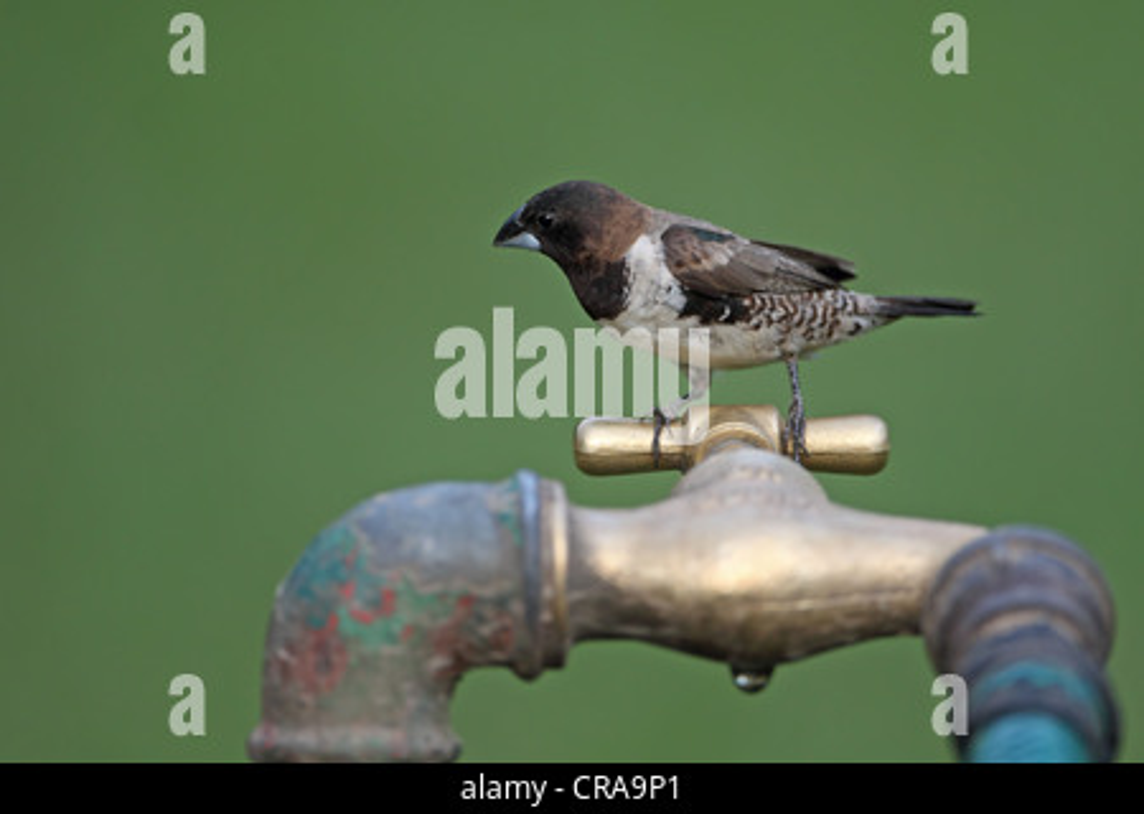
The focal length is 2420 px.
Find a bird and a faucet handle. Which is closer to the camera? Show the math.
Bird: pixel (702, 288), depth ≈ 50.5 cm
Faucet handle: pixel (728, 433), depth ≈ 42.6 cm
Compare the depths: 42.6 < 50.5
Answer: faucet handle
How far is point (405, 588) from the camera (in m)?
0.333
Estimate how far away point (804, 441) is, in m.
0.426
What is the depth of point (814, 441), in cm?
42.6
